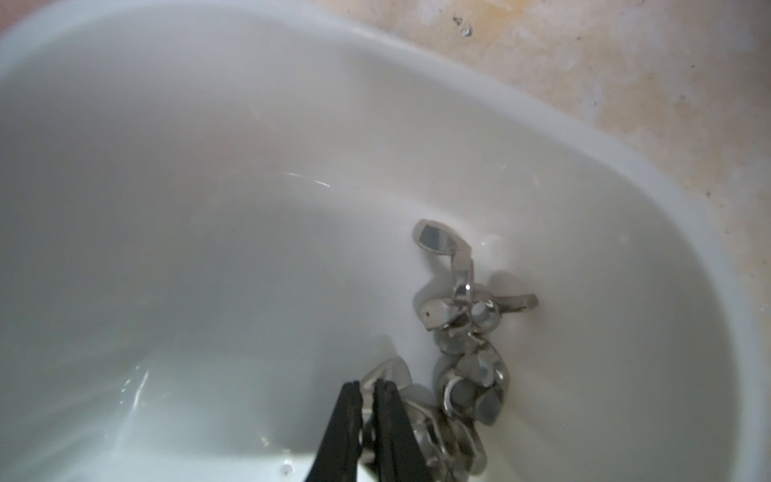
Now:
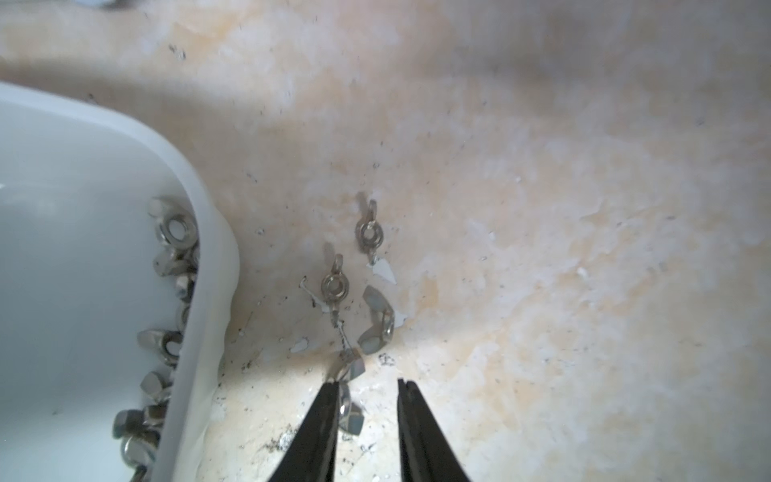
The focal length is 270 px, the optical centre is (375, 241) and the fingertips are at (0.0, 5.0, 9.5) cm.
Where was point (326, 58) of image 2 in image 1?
[649, 60]
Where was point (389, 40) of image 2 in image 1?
[739, 44]
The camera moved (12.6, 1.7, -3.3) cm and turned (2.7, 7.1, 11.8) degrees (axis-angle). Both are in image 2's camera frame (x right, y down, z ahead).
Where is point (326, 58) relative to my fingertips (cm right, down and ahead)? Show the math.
Same point in image 1: (649, 60)
Lens distortion: small
Without the rotation = (649, 60) rotated by (-2.7, -7.1, -11.8) degrees = (547, 52)
Shift in x = 547 - 326 = 221 px
Pixels from centre = 547 - 375 = 172 px
Depth = (focal length * move right - pixels from centre * move ahead) / shift = (270 * 12.6 - 172 * (-3.3)) / 221 = (3402 - (-567.6)) / 221 = 3969.6 / 221 = 18.0 cm
Right of the camera ~ -3.3 cm
Down from the camera ~ -11.5 cm
From the fingertips = (right, down, depth) - fingertips = (-3.3, -11.5, 18.0) - (0.0, 5.0, 9.5) = (-3.3, -16.5, 8.5) cm
Between the fingers? no
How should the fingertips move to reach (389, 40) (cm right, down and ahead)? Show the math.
Same point in image 1: (739, 44)
Lens distortion: small
Without the rotation = (739, 44) rotated by (-2.7, -7.1, -11.8) degrees = (612, 31)
Shift in x = 612 - 389 = 223 px
Pixels from centre = 612 - 375 = 237 px
Depth = (focal length * move right - pixels from centre * move ahead) / shift = (270 * 12.6 - 237 * (-3.3)) / 223 = (3402 - (-782.1)) / 223 = 4184.1 / 223 = 18.8 cm
Right of the camera ~ 1.0 cm
Down from the camera ~ -13.2 cm
From the fingertips = (right, down, depth) - fingertips = (1.0, -13.2, 18.8) - (0.0, 5.0, 9.5) = (1.0, -18.2, 9.3) cm
Between the fingers? no
